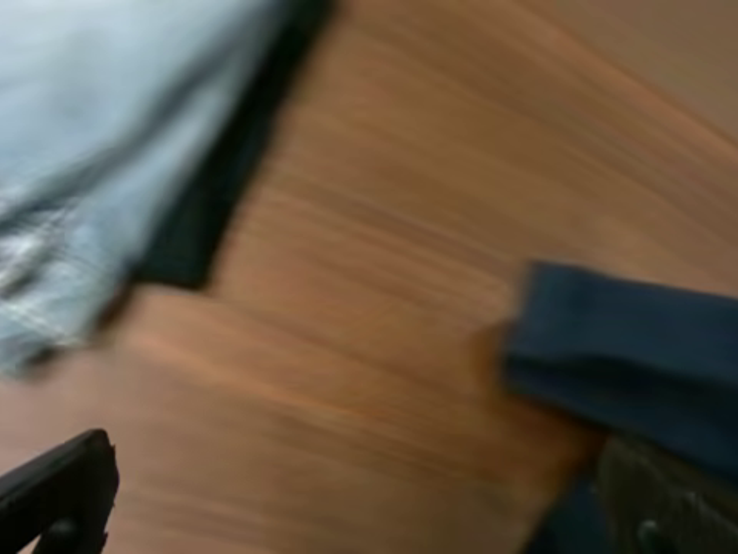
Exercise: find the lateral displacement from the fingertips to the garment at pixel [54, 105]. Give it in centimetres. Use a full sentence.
Centering the tool tip on the garment at pixel [54, 105] calls for a sideways translation of 15.0 centimetres to the left.
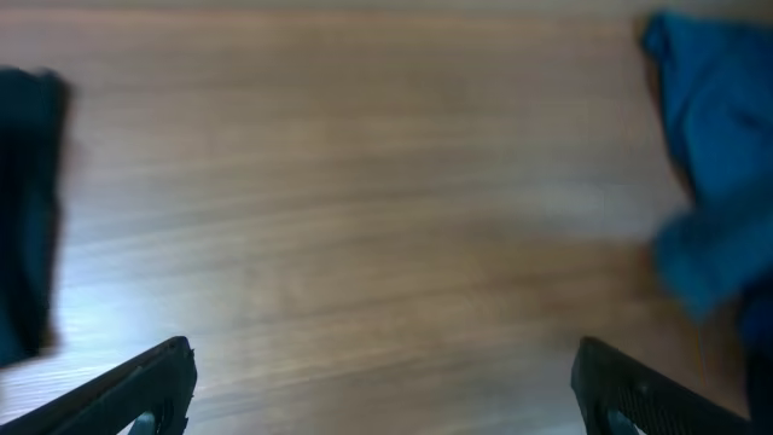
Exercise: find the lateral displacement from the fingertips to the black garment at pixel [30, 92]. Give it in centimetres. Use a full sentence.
Centering the tool tip on the black garment calls for a sideways translation of 30.9 centimetres to the left.
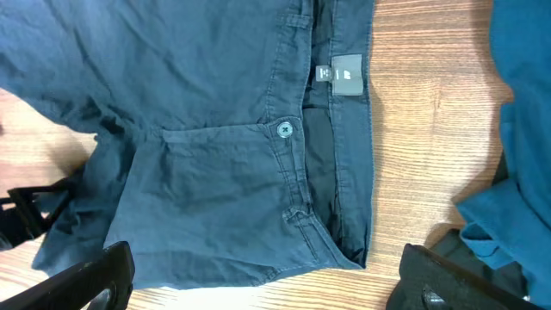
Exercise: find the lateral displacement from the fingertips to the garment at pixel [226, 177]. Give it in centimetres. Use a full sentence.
Centering the tool tip on the garment at pixel [226, 177] calls for a sideways translation of 5.7 centimetres to the left.
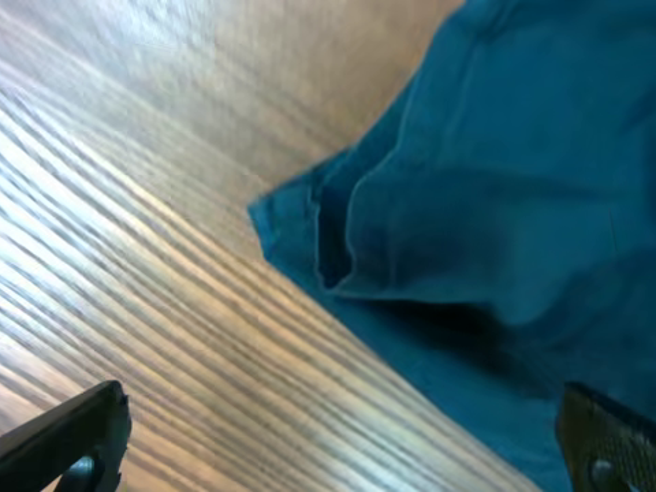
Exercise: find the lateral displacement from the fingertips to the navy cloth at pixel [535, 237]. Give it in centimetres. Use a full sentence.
Centering the tool tip on the navy cloth calls for a sideways translation of 7.7 centimetres to the right.
